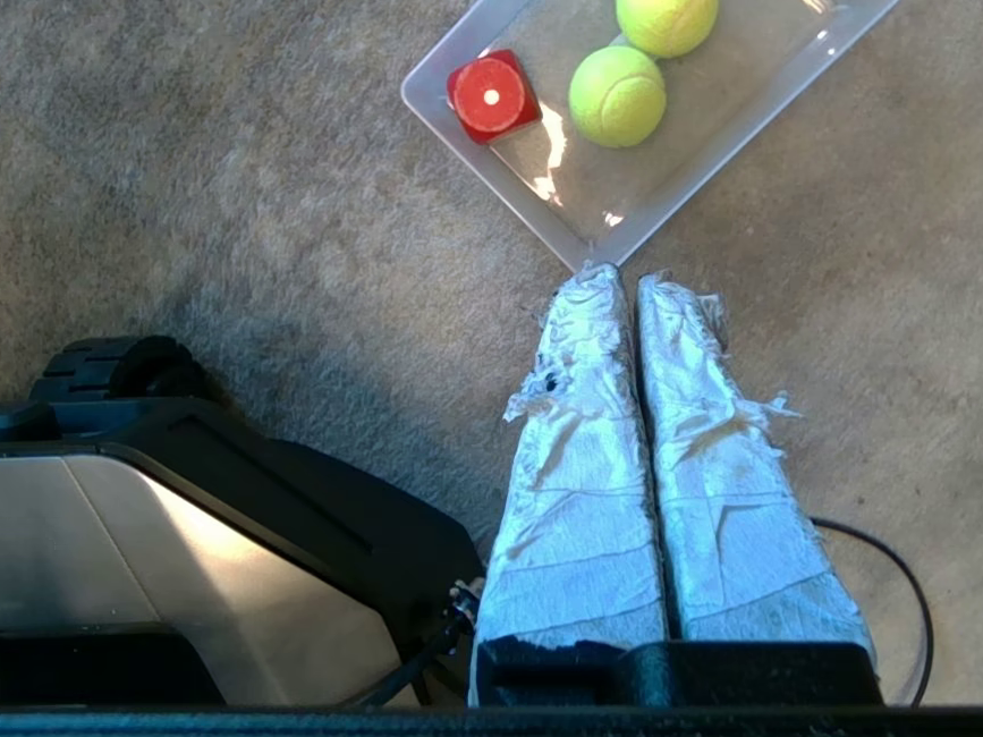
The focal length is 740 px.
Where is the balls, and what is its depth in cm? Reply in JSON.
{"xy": [617, 98], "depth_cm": 46.2}
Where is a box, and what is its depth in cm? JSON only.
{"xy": [859, 6], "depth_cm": 48.0}
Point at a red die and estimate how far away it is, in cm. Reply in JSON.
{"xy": [492, 98], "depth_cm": 47.5}
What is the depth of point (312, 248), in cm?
55.6
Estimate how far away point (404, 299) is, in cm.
56.6
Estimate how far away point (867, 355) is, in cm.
57.5
